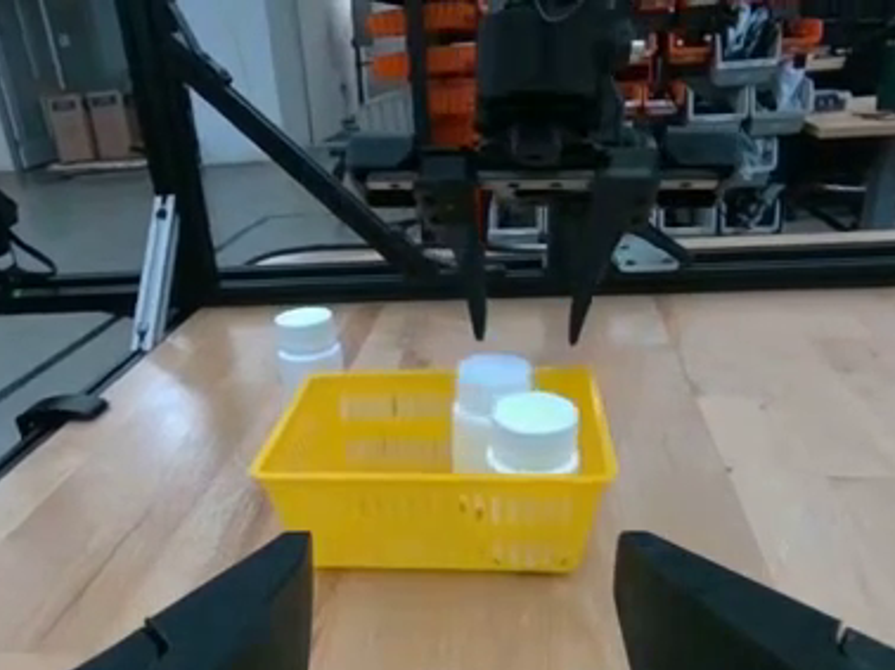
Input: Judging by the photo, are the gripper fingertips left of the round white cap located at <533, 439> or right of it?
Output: Left.
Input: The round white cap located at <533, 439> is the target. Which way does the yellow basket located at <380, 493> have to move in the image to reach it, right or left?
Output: Right.
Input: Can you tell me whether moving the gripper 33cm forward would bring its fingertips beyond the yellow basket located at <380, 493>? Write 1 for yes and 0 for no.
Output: 1
